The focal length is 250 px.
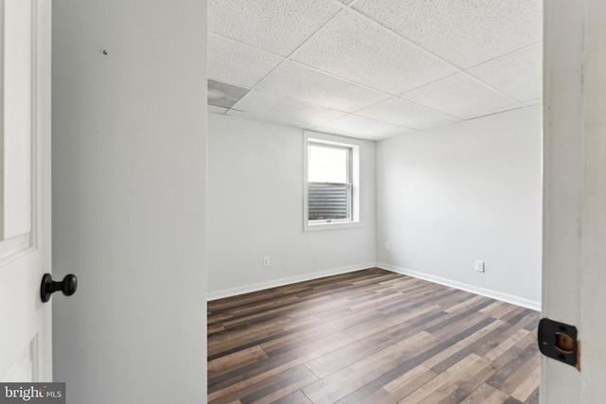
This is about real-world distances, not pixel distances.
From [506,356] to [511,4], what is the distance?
2.37m

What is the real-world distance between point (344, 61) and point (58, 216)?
192 centimetres

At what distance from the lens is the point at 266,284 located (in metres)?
3.39

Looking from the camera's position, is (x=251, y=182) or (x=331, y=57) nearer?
(x=331, y=57)

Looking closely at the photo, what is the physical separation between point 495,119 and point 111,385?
13.4 feet

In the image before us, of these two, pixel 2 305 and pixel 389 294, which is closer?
pixel 2 305

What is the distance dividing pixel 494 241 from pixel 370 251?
1845mm

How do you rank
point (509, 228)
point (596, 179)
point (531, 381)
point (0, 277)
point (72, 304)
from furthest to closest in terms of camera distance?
point (509, 228) > point (531, 381) > point (72, 304) > point (0, 277) > point (596, 179)

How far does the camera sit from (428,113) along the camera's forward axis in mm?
3047

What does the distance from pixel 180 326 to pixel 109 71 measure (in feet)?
3.15

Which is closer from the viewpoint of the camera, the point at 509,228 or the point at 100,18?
the point at 100,18

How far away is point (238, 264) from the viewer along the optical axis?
319cm

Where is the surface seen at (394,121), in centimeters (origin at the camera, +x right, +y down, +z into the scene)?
(124, -109, 338)

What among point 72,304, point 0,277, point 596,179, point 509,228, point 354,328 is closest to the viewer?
point 596,179

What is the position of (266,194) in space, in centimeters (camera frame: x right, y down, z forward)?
(-50, -10, 342)

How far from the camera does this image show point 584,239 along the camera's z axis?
35cm

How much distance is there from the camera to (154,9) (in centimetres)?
93

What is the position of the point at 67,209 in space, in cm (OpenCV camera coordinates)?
(-75, 2, 80)

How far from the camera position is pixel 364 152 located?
439cm

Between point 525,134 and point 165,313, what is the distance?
3.77 metres

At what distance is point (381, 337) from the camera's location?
86.0 inches

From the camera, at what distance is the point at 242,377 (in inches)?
65.8

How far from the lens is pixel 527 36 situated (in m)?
1.60
